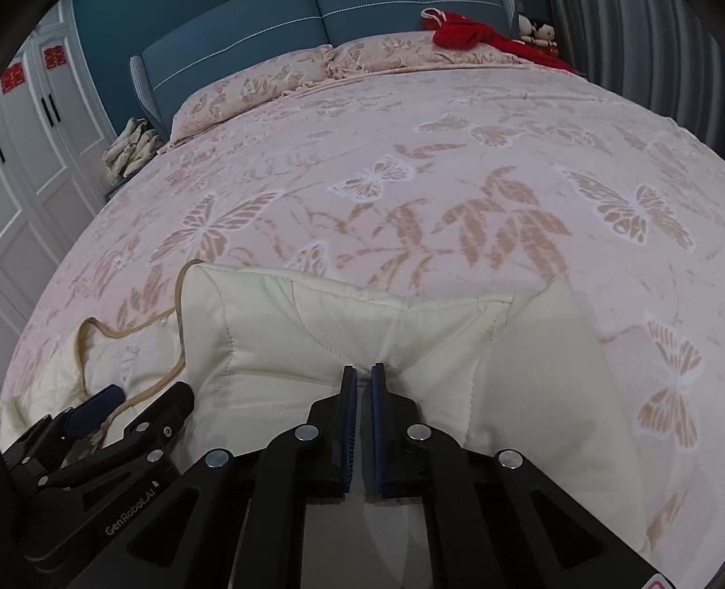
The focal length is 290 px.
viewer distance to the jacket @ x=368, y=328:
12.6 cm
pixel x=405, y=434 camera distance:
7.3 cm
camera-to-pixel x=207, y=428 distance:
11.4 cm
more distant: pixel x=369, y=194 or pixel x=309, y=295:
pixel x=369, y=194
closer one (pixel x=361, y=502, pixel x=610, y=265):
pixel x=361, y=502
